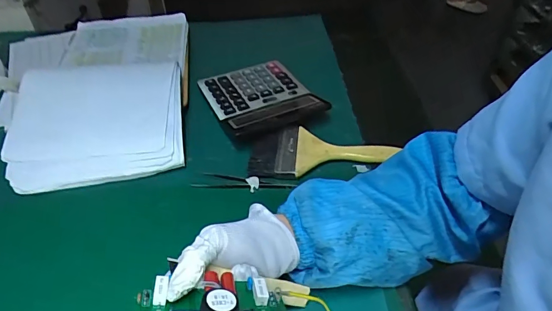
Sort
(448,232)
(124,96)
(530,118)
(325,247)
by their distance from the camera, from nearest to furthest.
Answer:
1. (530,118)
2. (325,247)
3. (448,232)
4. (124,96)

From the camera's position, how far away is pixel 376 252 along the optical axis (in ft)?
1.18

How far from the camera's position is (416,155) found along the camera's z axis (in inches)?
16.75

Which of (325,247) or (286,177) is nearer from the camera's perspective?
(325,247)

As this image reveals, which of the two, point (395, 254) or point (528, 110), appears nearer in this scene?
point (528, 110)

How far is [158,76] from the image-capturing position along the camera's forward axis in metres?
0.57

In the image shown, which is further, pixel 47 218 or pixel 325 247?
pixel 47 218

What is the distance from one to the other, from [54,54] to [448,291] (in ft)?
2.46

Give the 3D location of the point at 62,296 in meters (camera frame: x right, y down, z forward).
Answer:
(-0.262, 0.172, 0.485)

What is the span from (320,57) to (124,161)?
0.74m

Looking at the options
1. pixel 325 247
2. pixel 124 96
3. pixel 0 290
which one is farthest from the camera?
pixel 124 96

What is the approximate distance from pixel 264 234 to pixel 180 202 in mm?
179

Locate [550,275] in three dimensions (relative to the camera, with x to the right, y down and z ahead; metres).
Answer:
(0.173, 0.076, 0.250)

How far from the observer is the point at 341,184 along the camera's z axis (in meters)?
0.40

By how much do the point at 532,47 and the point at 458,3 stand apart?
1174mm

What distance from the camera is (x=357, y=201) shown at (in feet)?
1.25

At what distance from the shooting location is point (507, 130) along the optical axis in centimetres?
32.1

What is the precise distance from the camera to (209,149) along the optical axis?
543 millimetres

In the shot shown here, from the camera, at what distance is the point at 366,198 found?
0.38 m

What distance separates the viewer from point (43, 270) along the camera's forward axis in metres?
0.48

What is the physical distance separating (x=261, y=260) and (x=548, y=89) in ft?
0.85

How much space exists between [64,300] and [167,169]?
0.659ft

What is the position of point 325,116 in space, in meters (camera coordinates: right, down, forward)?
(0.071, -0.055, 0.563)
